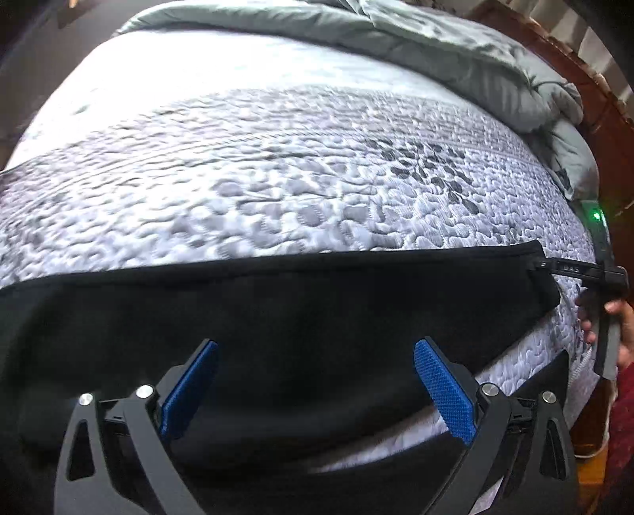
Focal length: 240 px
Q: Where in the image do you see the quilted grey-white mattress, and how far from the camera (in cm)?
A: <277, 190>, 22 centimeters
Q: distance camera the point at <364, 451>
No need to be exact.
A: 15 centimeters
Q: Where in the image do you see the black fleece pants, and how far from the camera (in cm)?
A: <277, 309>, 17 centimeters
